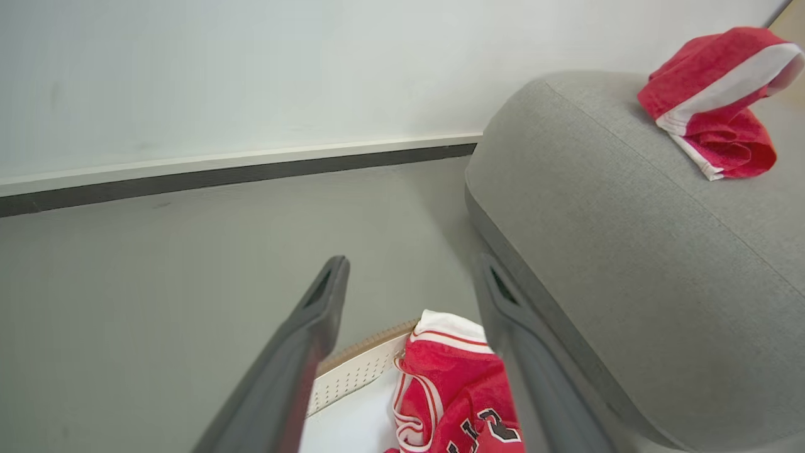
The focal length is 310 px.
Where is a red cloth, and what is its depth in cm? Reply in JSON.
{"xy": [733, 67], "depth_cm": 30.9}
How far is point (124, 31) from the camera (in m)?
0.372
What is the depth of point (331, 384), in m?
0.333
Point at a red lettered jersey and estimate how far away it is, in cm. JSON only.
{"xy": [454, 406], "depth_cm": 34.3}
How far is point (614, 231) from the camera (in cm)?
38.0
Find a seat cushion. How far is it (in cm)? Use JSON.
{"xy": [661, 250], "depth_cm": 34.3}
